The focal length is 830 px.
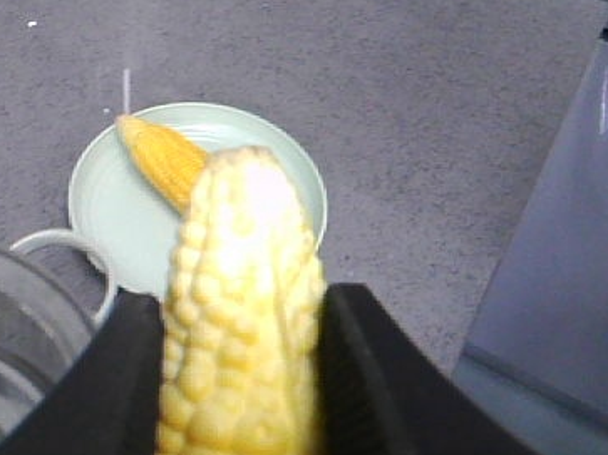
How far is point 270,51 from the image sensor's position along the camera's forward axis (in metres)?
0.784

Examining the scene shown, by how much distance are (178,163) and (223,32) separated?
21.0 cm

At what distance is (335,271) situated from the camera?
2.147 ft

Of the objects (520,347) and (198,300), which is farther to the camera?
(520,347)

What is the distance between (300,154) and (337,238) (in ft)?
0.244

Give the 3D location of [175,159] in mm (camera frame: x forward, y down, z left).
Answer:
(632, -52, 99)

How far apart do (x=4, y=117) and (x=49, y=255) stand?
0.533ft

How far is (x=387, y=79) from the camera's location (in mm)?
788

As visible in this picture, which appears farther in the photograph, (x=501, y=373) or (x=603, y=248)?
(x=501, y=373)

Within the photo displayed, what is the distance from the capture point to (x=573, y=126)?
105.4 cm

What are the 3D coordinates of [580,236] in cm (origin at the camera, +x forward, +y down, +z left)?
(117.4, 1.0, -37.3)

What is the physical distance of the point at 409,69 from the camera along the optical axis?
802 millimetres

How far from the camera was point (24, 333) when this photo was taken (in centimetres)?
46.5

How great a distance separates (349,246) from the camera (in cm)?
67.1

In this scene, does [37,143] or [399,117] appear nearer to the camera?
[37,143]

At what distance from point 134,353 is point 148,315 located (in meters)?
0.011

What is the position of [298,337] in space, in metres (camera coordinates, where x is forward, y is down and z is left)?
(0.120, 0.015, 0.001)

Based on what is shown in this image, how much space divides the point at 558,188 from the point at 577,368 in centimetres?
37.1

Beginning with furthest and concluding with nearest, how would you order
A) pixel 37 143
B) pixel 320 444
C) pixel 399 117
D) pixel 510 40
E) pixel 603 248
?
pixel 603 248 > pixel 510 40 > pixel 399 117 > pixel 37 143 > pixel 320 444

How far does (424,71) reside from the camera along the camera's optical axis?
2.646ft

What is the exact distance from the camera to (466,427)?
3.40 inches

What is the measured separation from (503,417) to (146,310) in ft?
4.691

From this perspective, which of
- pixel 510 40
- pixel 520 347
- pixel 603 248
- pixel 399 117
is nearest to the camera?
pixel 399 117
